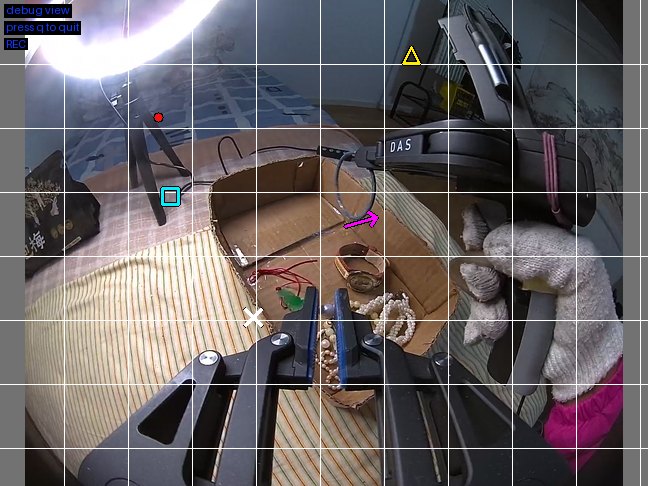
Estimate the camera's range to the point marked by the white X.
21.6 centimeters.
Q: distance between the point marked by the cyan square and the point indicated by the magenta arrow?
31.2 centimeters.
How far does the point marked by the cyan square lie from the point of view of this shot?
30.4 centimeters.
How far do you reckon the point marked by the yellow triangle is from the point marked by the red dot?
208.9 centimeters.
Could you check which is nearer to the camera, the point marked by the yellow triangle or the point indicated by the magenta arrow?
The point indicated by the magenta arrow.
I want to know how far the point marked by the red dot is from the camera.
51.7 centimeters.
